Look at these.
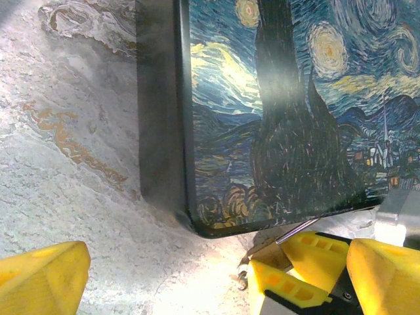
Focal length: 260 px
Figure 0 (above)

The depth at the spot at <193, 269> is 19.1 centimetres.
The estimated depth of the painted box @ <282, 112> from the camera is 12.3 centimetres.
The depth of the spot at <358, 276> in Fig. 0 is 8.7 centimetres.
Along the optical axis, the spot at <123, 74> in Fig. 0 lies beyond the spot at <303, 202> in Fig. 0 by 4.4 centimetres.
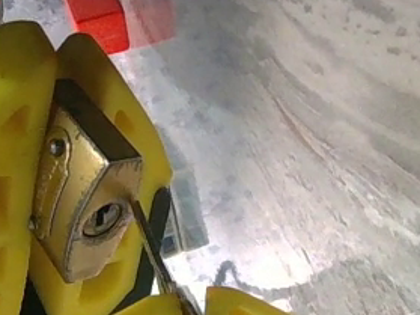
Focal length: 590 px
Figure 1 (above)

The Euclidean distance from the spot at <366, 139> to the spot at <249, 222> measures 10.4 centimetres.
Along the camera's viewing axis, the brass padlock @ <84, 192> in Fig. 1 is 10.0 centimetres out.
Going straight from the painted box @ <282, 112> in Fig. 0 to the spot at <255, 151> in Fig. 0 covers 2.5 centimetres.
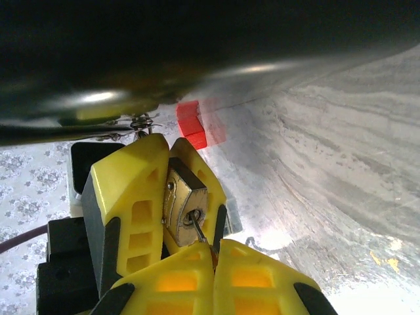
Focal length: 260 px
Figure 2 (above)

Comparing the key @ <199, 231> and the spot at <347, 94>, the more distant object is the key @ <199, 231>.
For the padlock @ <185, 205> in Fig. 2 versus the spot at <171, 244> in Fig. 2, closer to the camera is the padlock @ <185, 205> in Fig. 2.
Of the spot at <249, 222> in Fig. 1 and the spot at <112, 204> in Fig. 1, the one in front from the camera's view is the spot at <112, 204> in Fig. 1.
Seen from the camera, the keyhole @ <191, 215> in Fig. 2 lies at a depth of 10.3 centimetres.
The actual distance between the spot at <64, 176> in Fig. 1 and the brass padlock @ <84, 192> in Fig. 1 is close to 0.6 centimetres.
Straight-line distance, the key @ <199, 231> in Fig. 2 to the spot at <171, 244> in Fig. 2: 2.2 centimetres.
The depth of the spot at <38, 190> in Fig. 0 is 14.8 centimetres.
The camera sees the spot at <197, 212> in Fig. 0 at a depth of 10.1 centimetres.
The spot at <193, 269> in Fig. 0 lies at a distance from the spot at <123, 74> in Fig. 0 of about 14.7 centimetres.
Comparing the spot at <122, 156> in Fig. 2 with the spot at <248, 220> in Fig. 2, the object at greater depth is the spot at <248, 220> in Fig. 2.
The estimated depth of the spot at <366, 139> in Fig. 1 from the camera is 10.8 centimetres.
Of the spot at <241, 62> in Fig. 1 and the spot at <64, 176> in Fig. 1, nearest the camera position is the spot at <64, 176> in Fig. 1.
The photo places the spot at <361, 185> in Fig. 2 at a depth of 8.4 centimetres.
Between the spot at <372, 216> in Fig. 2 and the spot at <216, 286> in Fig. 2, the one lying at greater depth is the spot at <372, 216> in Fig. 2.
